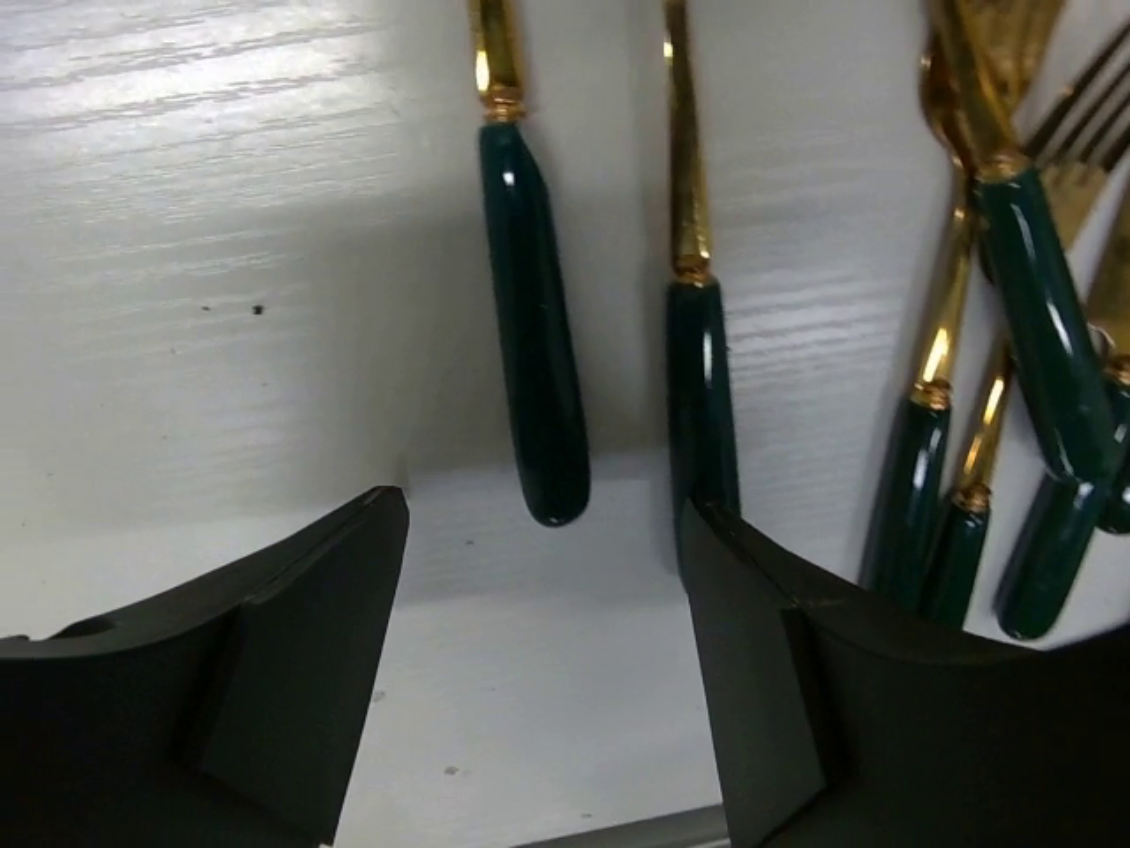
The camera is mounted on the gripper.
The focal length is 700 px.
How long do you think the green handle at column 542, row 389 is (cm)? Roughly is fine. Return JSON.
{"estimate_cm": 8}
